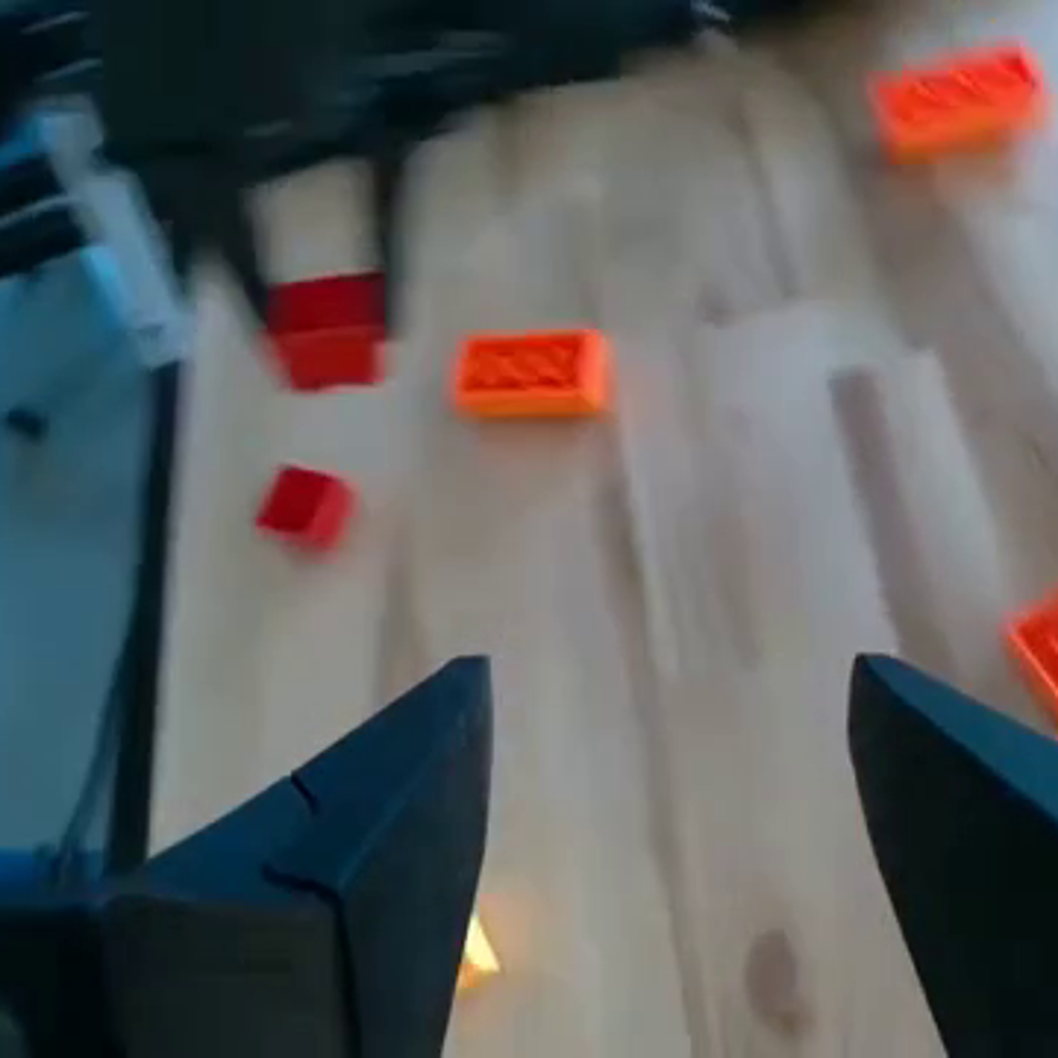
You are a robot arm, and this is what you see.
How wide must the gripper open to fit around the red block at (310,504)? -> 3.6 cm
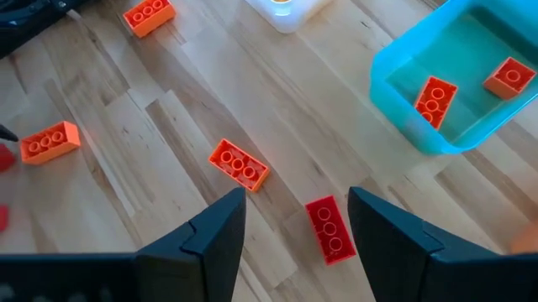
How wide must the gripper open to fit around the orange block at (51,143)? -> 3.8 cm
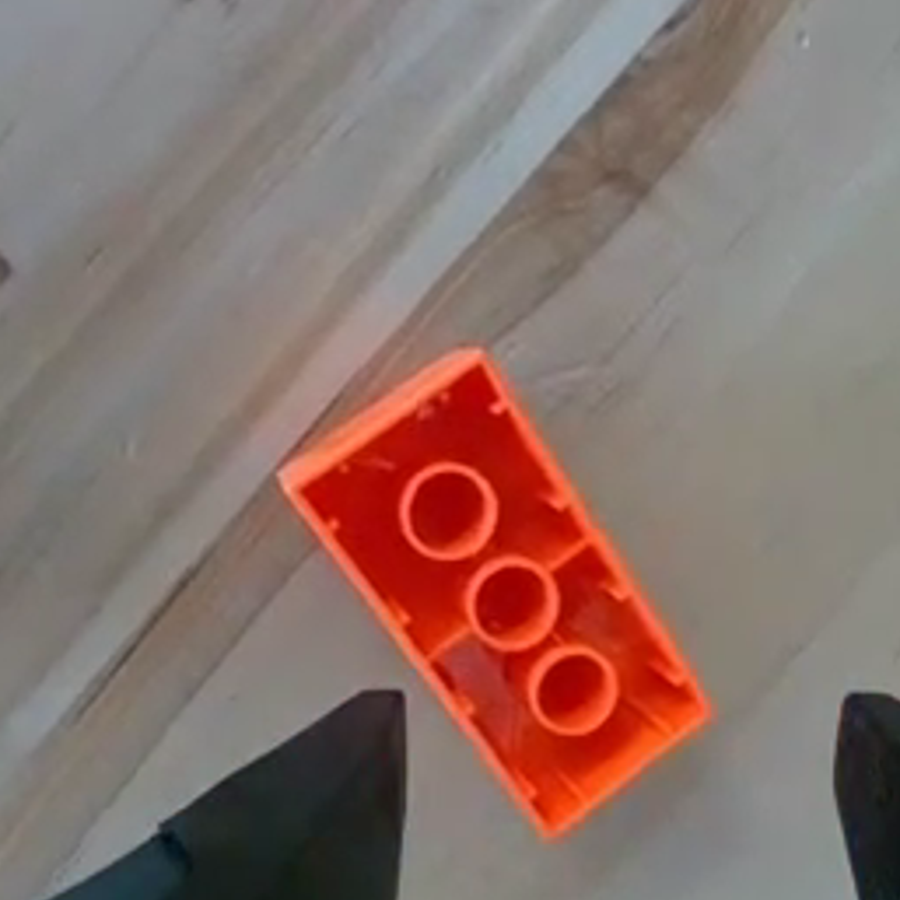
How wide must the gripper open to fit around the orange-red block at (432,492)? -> 3.1 cm
